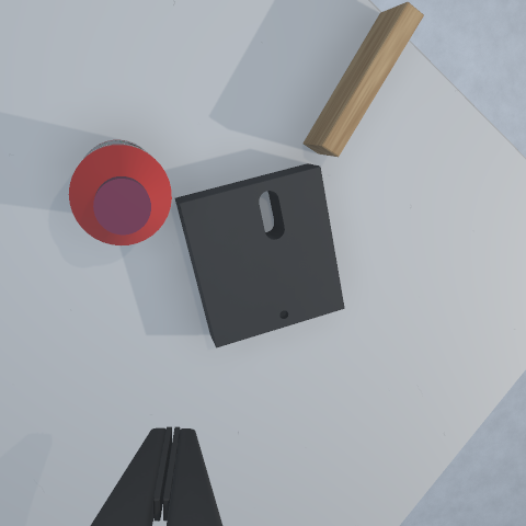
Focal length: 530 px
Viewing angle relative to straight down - 22°
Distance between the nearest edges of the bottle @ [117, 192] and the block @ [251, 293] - 15 mm
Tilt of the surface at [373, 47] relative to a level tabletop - 90°
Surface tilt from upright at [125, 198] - 90°
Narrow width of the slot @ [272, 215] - 16 mm
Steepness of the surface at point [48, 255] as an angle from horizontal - 0°
